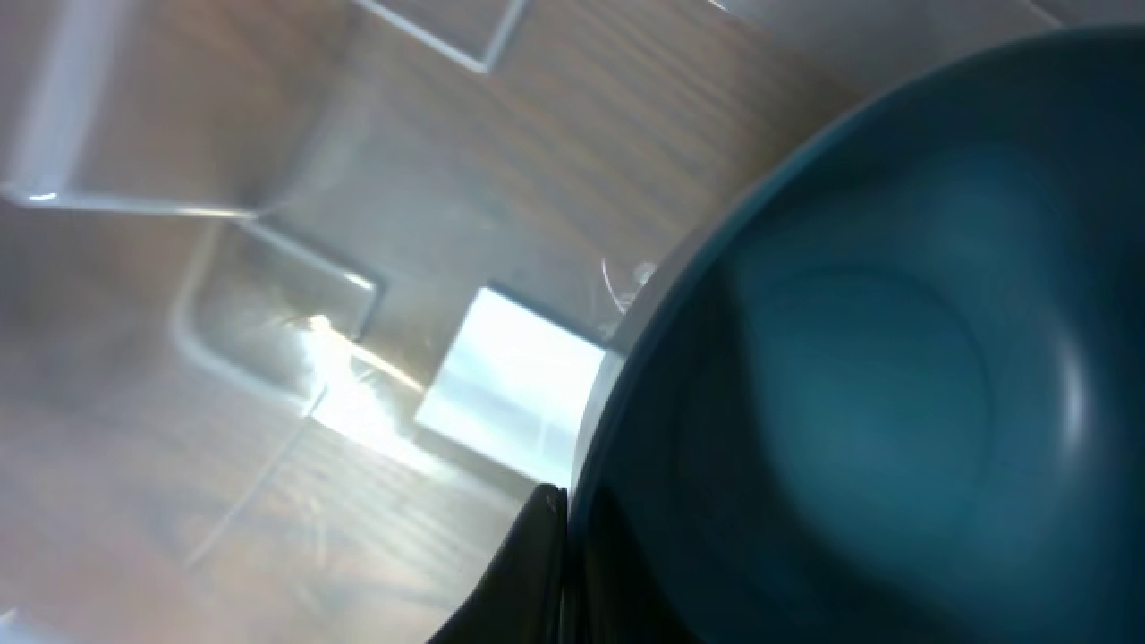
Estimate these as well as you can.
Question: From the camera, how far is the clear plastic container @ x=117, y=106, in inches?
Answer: roughly 9.6 inches

